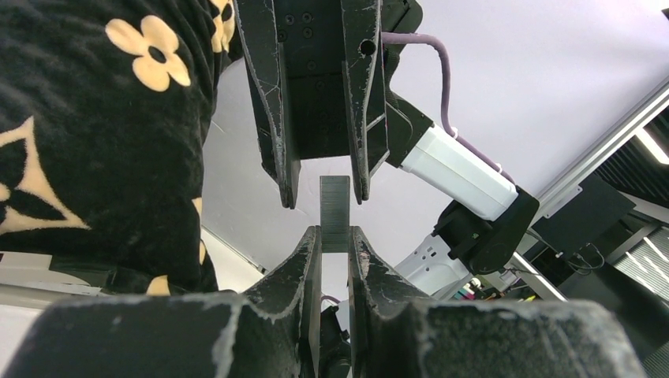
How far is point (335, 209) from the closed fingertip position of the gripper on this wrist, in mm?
12

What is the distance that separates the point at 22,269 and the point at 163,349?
453 millimetres

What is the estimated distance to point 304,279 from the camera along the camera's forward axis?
0.286ft

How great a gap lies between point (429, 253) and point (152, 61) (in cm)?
46.9

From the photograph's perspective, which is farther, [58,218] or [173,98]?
[173,98]

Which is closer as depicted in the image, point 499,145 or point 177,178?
point 177,178

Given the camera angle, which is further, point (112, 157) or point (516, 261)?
point (516, 261)

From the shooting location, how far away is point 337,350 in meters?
0.479

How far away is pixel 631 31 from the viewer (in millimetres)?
687

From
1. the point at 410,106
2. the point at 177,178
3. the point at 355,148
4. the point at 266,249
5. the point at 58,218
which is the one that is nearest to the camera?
the point at 355,148

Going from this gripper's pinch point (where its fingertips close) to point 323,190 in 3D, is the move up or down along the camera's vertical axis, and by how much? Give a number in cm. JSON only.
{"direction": "up", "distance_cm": 1.8}

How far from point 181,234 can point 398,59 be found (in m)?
0.381

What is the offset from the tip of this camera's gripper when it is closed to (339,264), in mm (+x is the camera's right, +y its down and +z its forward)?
(1, 167, 695)

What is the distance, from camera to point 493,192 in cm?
42.2

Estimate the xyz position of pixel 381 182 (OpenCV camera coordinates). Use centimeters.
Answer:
(9.5, -1.8, 78.1)

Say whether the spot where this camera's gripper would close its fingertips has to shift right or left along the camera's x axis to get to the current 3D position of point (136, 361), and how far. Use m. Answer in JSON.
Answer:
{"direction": "left", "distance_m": 0.016}

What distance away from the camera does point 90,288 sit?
0.400 meters

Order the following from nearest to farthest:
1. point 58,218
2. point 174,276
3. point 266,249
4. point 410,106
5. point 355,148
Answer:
1. point 355,148
2. point 410,106
3. point 58,218
4. point 174,276
5. point 266,249

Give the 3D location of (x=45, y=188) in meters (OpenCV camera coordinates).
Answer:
(-0.318, -0.002, 0.364)

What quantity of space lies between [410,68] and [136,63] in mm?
493

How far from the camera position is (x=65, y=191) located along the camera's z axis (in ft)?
1.229

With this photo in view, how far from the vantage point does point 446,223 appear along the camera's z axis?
0.481 metres

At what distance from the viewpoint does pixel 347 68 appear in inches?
6.72

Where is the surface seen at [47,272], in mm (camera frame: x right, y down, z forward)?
(-315, 89, 364)

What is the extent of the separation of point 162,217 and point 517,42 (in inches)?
28.78

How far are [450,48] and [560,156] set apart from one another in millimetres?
359

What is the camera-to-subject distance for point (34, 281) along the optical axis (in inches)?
14.35
